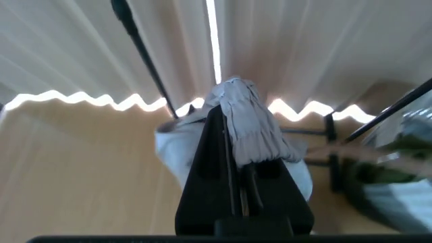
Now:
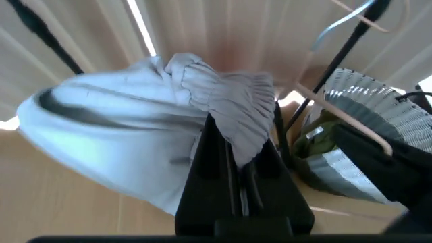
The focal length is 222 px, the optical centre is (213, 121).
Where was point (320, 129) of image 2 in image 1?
[395, 155]
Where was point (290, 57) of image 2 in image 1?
[361, 69]
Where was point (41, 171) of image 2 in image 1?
[90, 148]
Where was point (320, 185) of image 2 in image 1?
[373, 214]
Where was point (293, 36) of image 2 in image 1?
[372, 47]
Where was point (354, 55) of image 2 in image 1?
out of view
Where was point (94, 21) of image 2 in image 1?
[165, 13]
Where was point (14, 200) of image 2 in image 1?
[65, 171]
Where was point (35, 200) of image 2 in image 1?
[82, 175]
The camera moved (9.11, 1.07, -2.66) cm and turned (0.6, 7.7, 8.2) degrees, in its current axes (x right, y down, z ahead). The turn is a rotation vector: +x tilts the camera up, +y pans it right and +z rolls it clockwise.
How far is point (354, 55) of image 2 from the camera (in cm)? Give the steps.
Same point in image 1: out of view, so can't triangulate
Depth: about 95.8 cm
